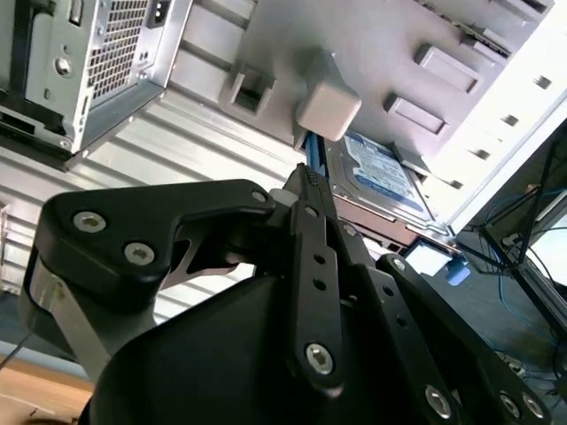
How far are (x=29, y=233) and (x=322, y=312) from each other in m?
0.480

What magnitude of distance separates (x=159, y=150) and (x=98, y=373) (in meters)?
0.329

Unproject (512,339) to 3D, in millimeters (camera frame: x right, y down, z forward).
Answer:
(1122, 629, 1690)

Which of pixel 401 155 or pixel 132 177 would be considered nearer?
pixel 401 155

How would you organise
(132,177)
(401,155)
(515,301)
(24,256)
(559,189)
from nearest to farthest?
1. (401,155)
2. (132,177)
3. (24,256)
4. (559,189)
5. (515,301)

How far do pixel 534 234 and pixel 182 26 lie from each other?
1361 millimetres

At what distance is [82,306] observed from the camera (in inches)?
2.73

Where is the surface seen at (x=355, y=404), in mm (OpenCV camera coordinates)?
(14, 36, 65)

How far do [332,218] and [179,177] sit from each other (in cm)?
29.0

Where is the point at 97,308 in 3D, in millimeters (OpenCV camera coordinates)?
(-38, 20, 70)

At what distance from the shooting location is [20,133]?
0.183 meters

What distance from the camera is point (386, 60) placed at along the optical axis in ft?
1.005

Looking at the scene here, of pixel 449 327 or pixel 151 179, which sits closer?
pixel 449 327

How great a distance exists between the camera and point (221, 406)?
0.182ft

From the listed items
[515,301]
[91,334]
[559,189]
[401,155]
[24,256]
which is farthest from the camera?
[515,301]

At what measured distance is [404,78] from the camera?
313 mm

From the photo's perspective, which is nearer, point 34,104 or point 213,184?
point 213,184

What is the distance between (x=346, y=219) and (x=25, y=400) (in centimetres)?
103.1

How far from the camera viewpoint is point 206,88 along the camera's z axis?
0.331 m

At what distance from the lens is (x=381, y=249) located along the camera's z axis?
234 millimetres

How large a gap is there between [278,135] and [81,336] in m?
0.301

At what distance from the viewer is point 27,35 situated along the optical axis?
15.8cm

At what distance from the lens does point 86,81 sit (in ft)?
0.552
